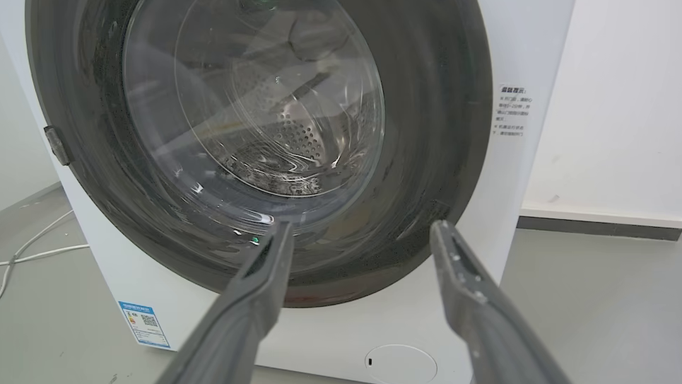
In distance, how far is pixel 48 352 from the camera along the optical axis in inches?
27.44

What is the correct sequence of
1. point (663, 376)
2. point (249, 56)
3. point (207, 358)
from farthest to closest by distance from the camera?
point (663, 376) > point (249, 56) > point (207, 358)

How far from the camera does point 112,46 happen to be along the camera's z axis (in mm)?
384

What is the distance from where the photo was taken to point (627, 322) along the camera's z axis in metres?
0.672

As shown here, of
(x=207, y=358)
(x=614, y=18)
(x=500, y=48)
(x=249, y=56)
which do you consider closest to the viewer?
(x=207, y=358)

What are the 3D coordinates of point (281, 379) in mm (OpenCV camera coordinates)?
(-110, 344, 625)

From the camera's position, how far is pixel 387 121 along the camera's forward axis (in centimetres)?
34.7

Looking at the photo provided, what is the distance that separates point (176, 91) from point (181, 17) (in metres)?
0.088

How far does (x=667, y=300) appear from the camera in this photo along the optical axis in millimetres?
714

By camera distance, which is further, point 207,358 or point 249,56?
point 249,56

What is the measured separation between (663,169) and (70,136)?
3.980 ft

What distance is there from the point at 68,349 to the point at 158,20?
700 mm

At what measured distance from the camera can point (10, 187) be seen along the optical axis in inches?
43.17

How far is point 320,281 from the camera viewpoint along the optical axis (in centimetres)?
44.8

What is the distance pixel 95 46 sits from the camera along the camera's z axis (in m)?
0.381

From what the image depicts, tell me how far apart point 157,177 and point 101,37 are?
0.543 ft

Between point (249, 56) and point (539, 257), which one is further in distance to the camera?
point (539, 257)

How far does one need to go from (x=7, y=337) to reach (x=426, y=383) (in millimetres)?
882

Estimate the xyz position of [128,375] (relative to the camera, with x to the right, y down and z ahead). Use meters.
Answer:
(-0.402, 0.346, 0.645)

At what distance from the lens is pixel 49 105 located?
410mm

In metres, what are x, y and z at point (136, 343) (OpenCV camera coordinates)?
(-0.422, 0.312, 0.710)

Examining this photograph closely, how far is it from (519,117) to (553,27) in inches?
3.09
